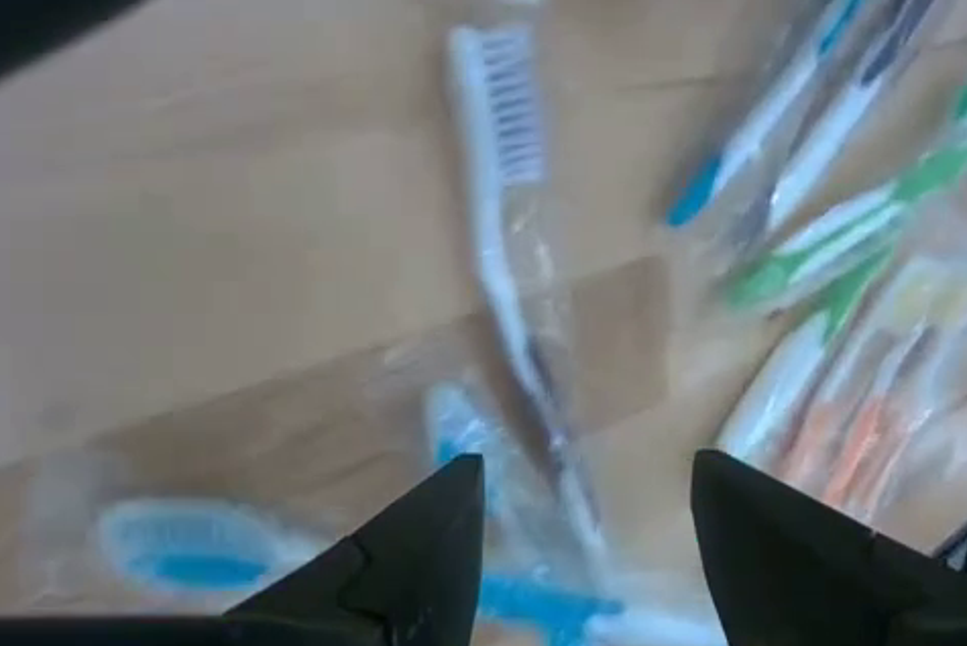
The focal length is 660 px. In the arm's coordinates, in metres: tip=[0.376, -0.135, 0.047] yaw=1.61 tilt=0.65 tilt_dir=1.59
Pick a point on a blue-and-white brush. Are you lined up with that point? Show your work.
Blue-and-white brush: pixel (516, 343)
Where the gripper would land, going straight down: (434, 376)
Gap right in the picture ≈ 0.022 m
Gap up in the picture ≈ 0.004 m
Picture right, in the arm's axes = (cos(yaw), sin(yaw)) = (cos(1.61), sin(1.61)) = (-0.039, 0.999)
Picture up, in the arm's axes = (-sin(yaw), cos(yaw)) = (-0.999, -0.039)
Move = gap right × picture right + gap up × picture up = 0.022 × (-0.039, 0.999) + 0.004 × (-0.999, -0.039) = (-0.005, 0.022) m
Target = tip + move = (0.376, -0.135) + (-0.005, 0.022) = (0.371, -0.113) m
Distance to move = √((-0.005)² + 0.022²) = 0.023 m
Lined up (within 0.02 m)? 0.023 ≥ 0.02, so no
